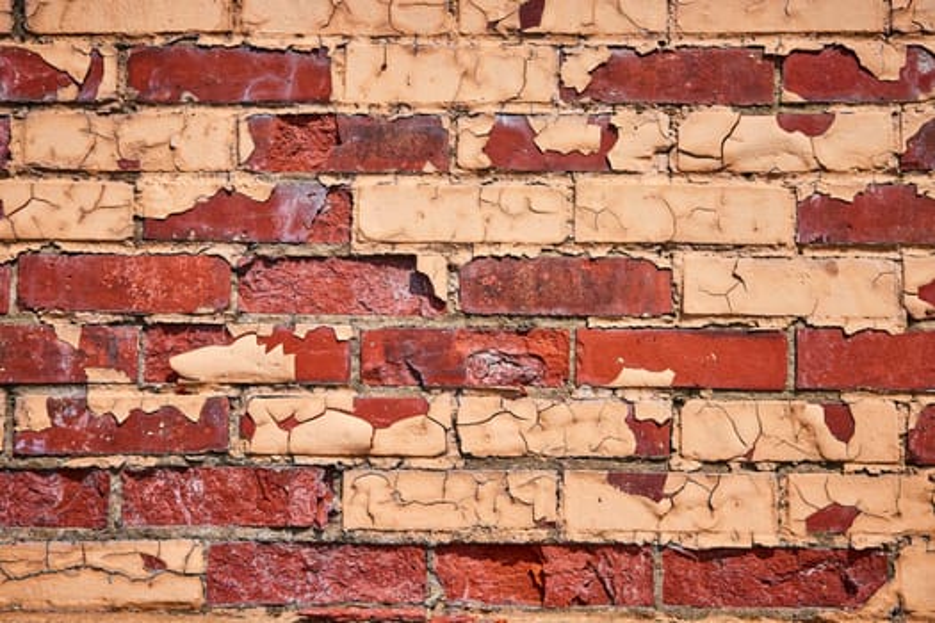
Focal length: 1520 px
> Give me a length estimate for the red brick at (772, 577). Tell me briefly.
About 0.21 m, I think.
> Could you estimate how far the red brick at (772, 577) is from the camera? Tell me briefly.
I'd say 1.39 m.
